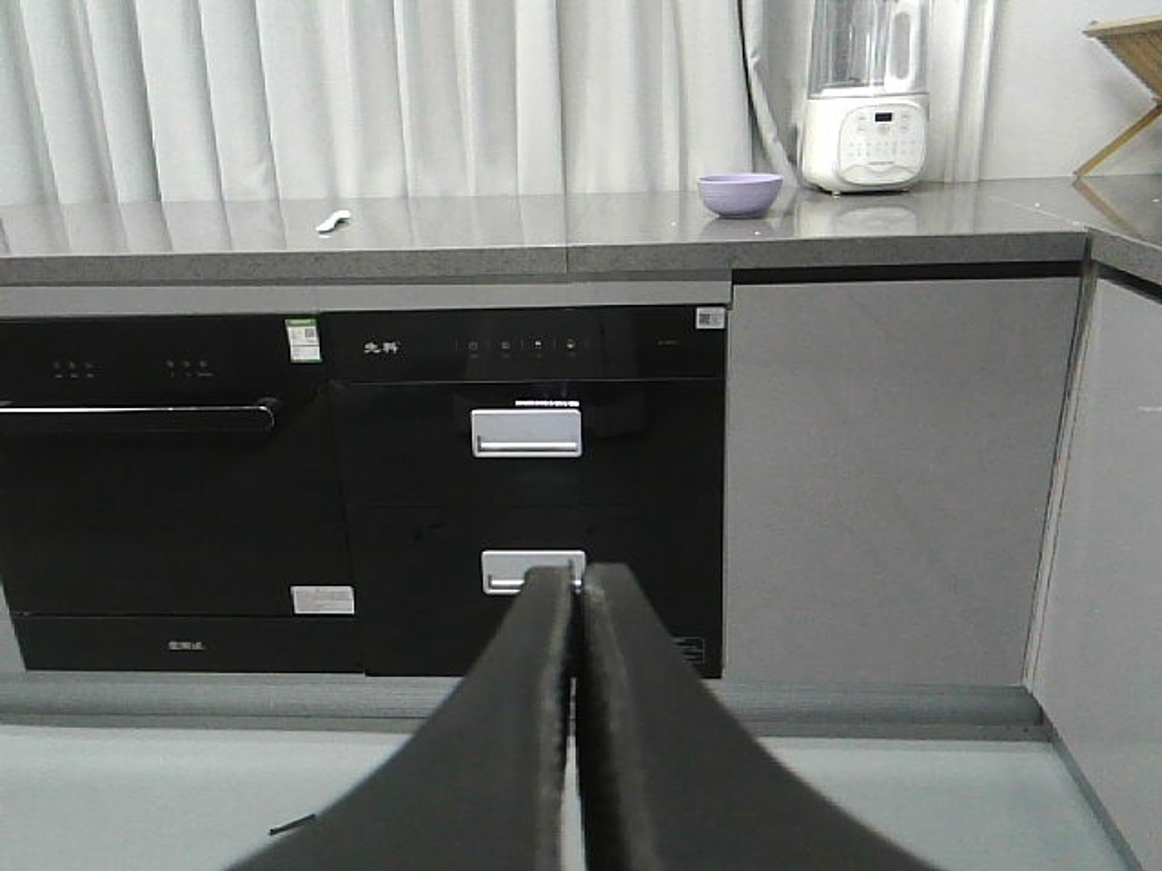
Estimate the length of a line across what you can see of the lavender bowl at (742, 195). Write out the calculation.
Real span ≈ 11.4 cm
Edge pixels: (699, 195), (776, 195)
Apparent span = 776 - 699 = 77 px
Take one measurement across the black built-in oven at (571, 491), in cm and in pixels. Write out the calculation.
Real span ≈ 57.6 cm
Edge pixels: (345, 491), (721, 491)
Apparent span = 721 - 345 = 376 px
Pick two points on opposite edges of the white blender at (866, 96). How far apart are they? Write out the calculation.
Real span ≈ 19.7 cm
Edge pixels: (808, 96), (926, 96)
Apparent span = 926 - 808 = 118 px
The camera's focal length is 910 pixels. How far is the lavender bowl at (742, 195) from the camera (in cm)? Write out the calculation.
Depth = focal length × real span / apparent span = 910 × 11.4 / 77 = 134.7 cm
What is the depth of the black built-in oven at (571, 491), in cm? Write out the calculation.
Depth = focal length × real span / apparent span = 910 × 57.6 / 376 = 139.4 cm
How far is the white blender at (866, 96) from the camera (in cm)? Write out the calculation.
Depth = focal length × real span / apparent span = 910 × 19.7 / 118 = 151.9 cm
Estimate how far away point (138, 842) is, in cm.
134.2
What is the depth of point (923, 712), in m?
1.50
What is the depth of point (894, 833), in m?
1.31
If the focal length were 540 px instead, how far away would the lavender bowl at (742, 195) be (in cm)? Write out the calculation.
Depth = focal length × real span / apparent span = 540 × 11.4 / 77 = 79.9 cm
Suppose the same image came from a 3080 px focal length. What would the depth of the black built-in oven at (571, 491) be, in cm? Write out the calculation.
Depth = focal length × real span / apparent span = 3080 × 57.6 / 376 = 471.8 cm
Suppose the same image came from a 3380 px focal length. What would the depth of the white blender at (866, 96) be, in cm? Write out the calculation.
Depth = focal length × real span / apparent span = 3380 × 19.7 / 118 = 564.3 cm
